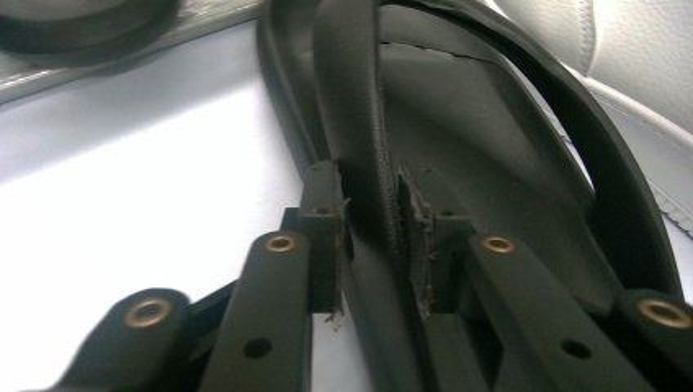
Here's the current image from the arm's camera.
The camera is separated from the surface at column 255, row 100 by 171 mm.
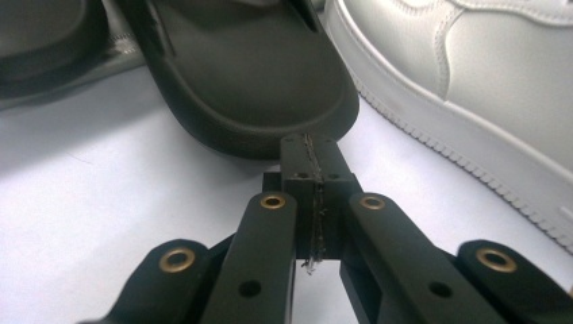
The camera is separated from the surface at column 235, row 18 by 167 mm.
